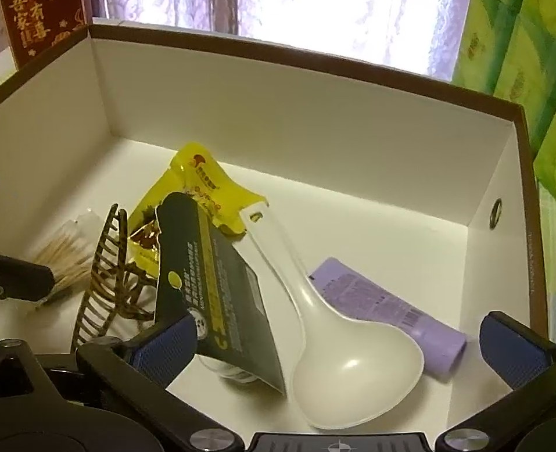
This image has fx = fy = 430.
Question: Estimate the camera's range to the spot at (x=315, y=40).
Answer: about 1.361 m

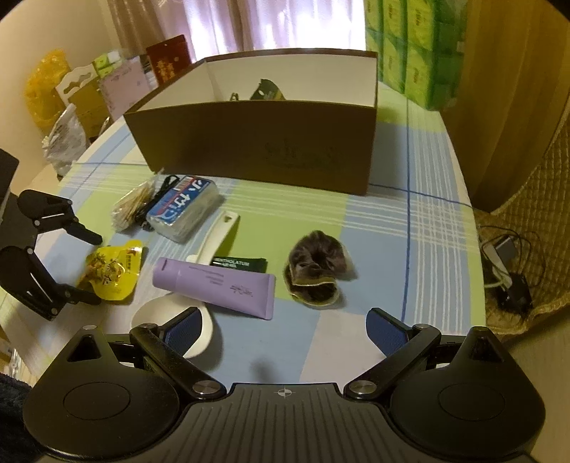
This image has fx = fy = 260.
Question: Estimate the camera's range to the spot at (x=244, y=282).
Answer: about 0.236 m

